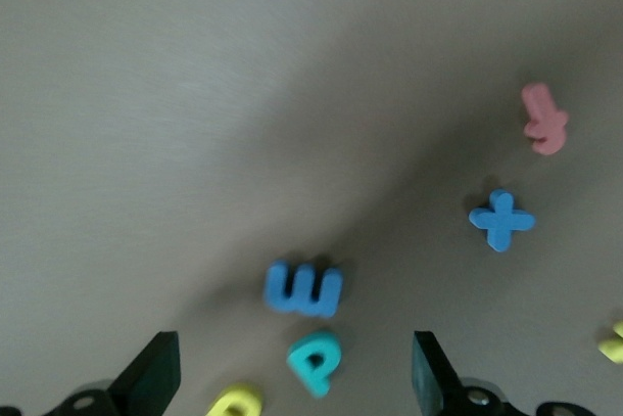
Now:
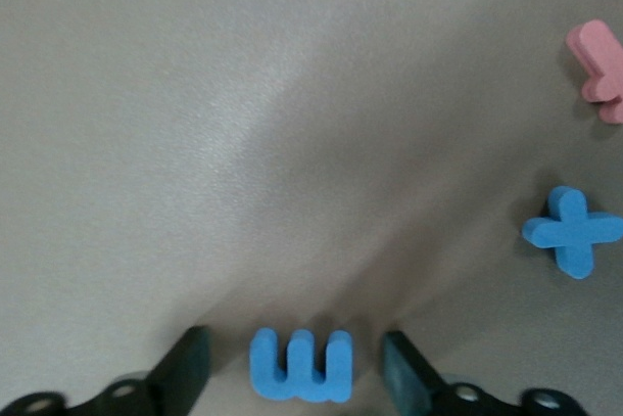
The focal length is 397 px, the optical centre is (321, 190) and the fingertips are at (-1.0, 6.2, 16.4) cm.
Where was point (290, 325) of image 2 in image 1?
[298, 258]
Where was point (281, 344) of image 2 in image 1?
[290, 272]
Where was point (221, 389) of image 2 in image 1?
[239, 302]
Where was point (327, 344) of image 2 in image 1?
[323, 276]
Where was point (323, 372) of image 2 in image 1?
[317, 295]
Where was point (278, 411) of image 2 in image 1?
[280, 319]
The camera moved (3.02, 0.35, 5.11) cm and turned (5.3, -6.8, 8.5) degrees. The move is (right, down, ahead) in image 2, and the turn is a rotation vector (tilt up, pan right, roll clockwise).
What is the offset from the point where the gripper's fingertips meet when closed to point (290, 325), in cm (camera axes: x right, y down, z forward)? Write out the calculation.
Same point in image 1: (298, 258)
Lens distortion: small
Without the rotation = (298, 258) rotated by (-5.3, 6.8, -8.5) degrees = (358, 296)
Parallax in x = 358 - 290 = 68 px
Pixels from centre = 358 - 321 = 37 px
Depth = (focal length * move right - pixels from centre * move ahead) / parallax = (397 * 3.02 - 37 * 5.11) / 68 = (1198.94 - 189.07) / 68 = 1009.87 / 68 = 14.9 cm
Right of the camera = (x - centre x) * depth / focal length = (290 - 321) * 14.9 / 397 = -1.2 cm
Down from the camera = (y - centre y) * depth / focal length = (325 - 190) * 14.9 / 397 = 5.1 cm
From the fingertips = (right, down, depth) - fingertips = (-1.2, 5.1, 14.9) - (-1.0, 6.2, 16.4) = (-0.2, -1.1, -1.5) cm
Is that point where the fingertips would close? maybe
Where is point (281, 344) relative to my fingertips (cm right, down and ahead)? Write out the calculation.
Same point in image 1: (290, 272)
Lens distortion: small
Without the rotation = (290, 272) rotated by (-5.3, 6.8, -8.5) degrees = (352, 311)
Parallax in x = 352 - 281 = 71 px
Pixels from centre = 352 - 321 = 31 px
Depth = (focal length * move right - pixels from centre * move ahead) / parallax = (397 * 3.02 - 31 * 5.11) / 71 = (1198.94 - 158.41) / 71 = 1040.53 / 71 = 14.7 cm
Right of the camera = (x - centre x) * depth / focal length = (281 - 321) * 14.7 / 397 = -1.5 cm
Down from the camera = (y - centre y) * depth / focal length = (344 - 190) * 14.7 / 397 = 5.7 cm
From the fingertips = (right, down, depth) - fingertips = (-1.5, 5.7, 14.7) - (-1.0, 6.2, 16.4) = (-0.5, -0.5, -1.7) cm
Is that point where the fingertips would close? yes
